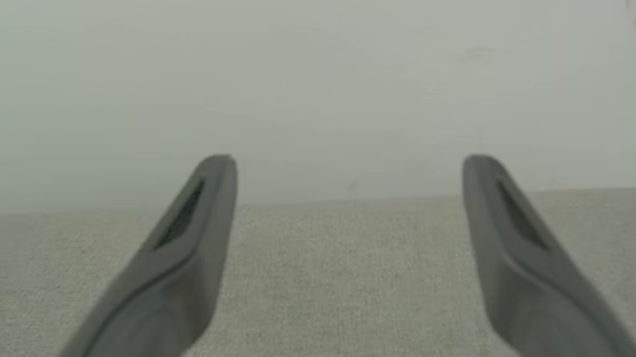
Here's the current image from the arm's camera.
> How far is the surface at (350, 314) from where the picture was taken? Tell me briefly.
Approximately 34.5 centimeters.
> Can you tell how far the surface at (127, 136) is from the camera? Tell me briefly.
About 66.1 centimeters from the camera.
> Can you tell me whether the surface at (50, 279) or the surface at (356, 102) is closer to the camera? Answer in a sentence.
Pretty sure it's the surface at (50, 279).
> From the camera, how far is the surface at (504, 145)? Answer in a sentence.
It's roughly 64.0 centimeters from the lens.
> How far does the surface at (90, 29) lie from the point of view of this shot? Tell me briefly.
Close to 60.4 centimeters.
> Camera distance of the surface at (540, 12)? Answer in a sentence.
The depth is 56.8 centimeters.
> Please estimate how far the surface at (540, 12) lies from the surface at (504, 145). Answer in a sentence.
That's roughly 15.2 centimeters.
